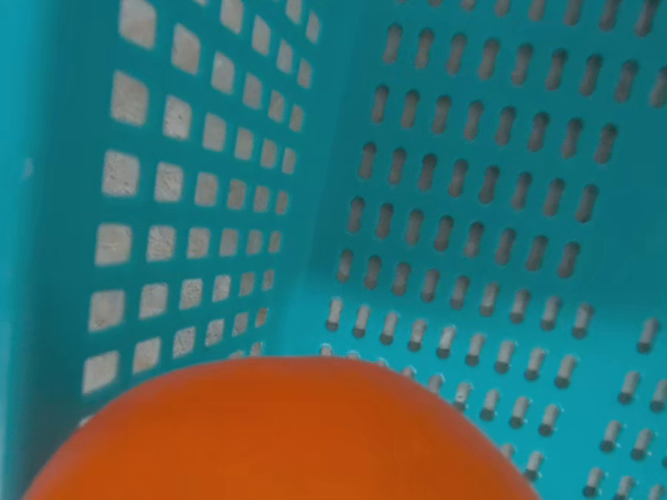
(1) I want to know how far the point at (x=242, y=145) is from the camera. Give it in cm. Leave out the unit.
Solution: 12.4
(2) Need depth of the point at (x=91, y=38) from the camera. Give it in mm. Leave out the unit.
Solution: 71
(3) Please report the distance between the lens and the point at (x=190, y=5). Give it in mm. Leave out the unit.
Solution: 93
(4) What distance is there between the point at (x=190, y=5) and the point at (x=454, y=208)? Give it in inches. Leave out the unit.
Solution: 4.0
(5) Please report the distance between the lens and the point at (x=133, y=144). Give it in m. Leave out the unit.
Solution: 0.084
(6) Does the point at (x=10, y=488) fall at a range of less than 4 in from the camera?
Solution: yes
